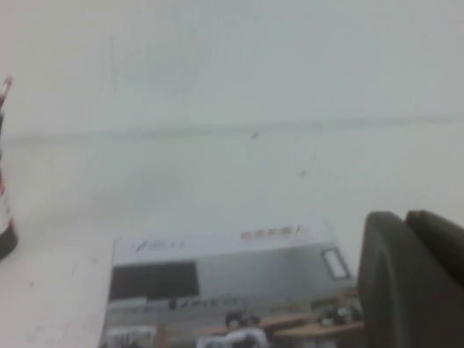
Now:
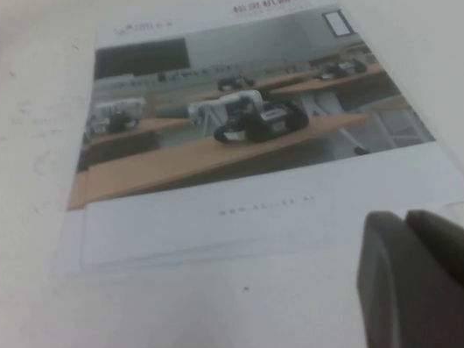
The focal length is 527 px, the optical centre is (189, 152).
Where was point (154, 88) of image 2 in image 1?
[165, 316]
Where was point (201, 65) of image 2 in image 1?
[210, 294]
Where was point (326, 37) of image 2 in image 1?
[325, 277]
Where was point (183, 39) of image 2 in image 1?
[194, 263]
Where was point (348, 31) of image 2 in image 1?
[344, 274]
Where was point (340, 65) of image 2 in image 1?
[339, 310]
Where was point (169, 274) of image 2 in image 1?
out of view
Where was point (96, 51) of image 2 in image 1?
[113, 267]
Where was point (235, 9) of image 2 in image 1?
[242, 235]
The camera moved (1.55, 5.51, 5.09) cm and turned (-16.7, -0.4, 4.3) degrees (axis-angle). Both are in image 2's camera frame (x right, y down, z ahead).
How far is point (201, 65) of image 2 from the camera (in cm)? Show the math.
In image 1: (210, 294)
Lens distortion: small
With the camera's turn undone = (210, 294) rotated by (16.7, 0.4, -4.3) degrees = (218, 135)
Parallax in y = 135 - 65 = 70 px
Pixels from centre = 135 - 152 = -17 px
Depth = (focal length * move down - pixels from centre * move ahead) / parallax = (527 * 5.51 - (-17) * 5.09) / 70 = (2903.77 - (-86.53)) / 70 = 2990.3 / 70 = 42.7 cm
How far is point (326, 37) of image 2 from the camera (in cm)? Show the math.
In image 1: (325, 277)
Lens distortion: small
With the camera's turn undone = (325, 277) rotated by (16.7, 0.4, -4.3) degrees = (329, 111)
Parallax in y = 111 - 37 = 74 px
Pixels from centre = 111 - 152 = -41 px
Depth = (focal length * move down - pixels from centre * move ahead) / parallax = (527 * 5.51 - (-41) * 5.09) / 74 = (2903.77 - (-208.69)) / 74 = 3112.46 / 74 = 42.1 cm
